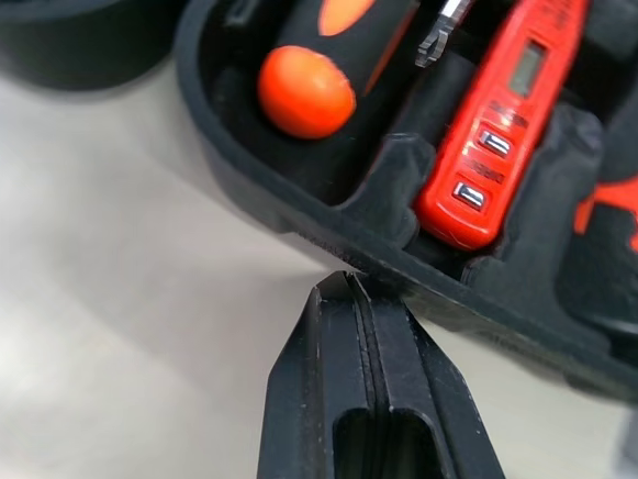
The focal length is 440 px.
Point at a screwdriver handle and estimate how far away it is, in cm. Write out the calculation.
Position in the image: (308, 90)
Edges: (282, 28), (375, 79)
Span in the image = sqrt((375 - 282)**2 + (79 - 28)**2) = 106 px
Actual span ~ 2.4 cm
Distance = focal length * actual span / span in the image = 440 * 2.4 / 106 = 10.0 cm
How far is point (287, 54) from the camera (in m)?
0.092
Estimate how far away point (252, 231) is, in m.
0.104
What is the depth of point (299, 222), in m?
0.082
